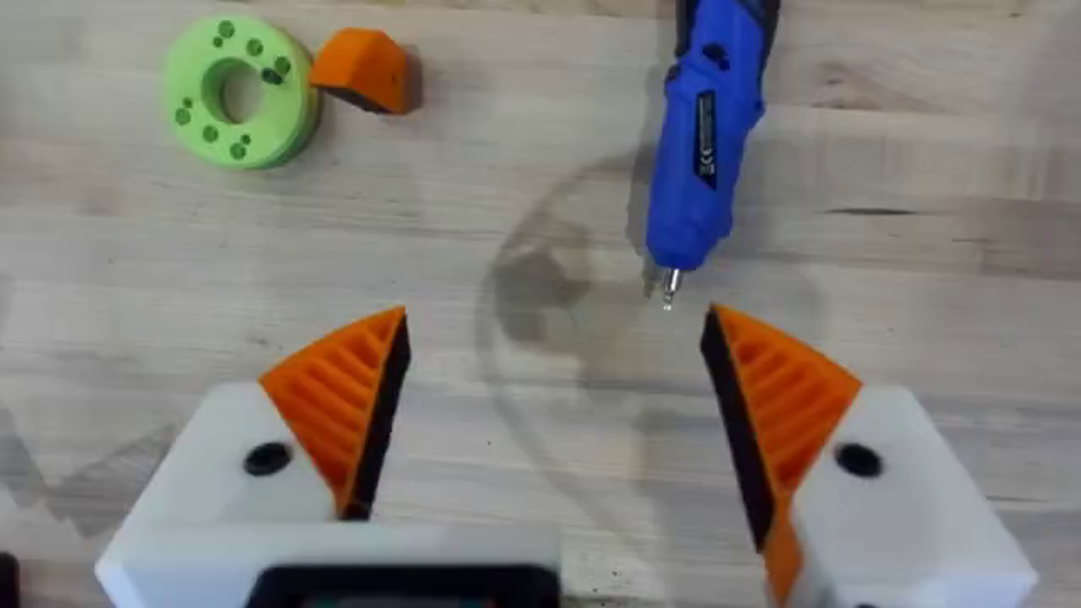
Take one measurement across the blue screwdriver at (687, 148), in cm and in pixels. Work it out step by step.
Real size ≈ 4.4 cm
Edges: (659, 144), (741, 157)
Size in pixels = sqrt((741 - 659)^2 + (157 - 144)^2) = 83 px
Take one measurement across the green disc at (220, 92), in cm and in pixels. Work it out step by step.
Real size ≈ 8.9 cm
Edges: (164, 92), (316, 92)
Size in pixels = 316 - 164 = 152 px
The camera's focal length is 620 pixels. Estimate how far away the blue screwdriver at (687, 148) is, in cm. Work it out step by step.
Distance from the camera = focal length * real size / size in pixels = 620 * 4.4 / 83 = 32.9 cm
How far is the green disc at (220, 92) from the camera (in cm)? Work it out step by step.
Distance from the camera = focal length * real size / size in pixels = 620 * 8.9 / 152 = 36.3 cm
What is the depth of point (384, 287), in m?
0.393
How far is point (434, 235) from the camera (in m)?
0.386
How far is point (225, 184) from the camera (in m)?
0.391
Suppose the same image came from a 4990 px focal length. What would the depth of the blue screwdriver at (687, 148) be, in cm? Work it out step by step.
Distance from the camera = focal length * real size / size in pixels = 4990 * 4.4 / 83 = 264.5 cm
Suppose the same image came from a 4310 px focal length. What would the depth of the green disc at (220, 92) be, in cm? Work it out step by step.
Distance from the camera = focal length * real size / size in pixels = 4310 * 8.9 / 152 = 252.4 cm
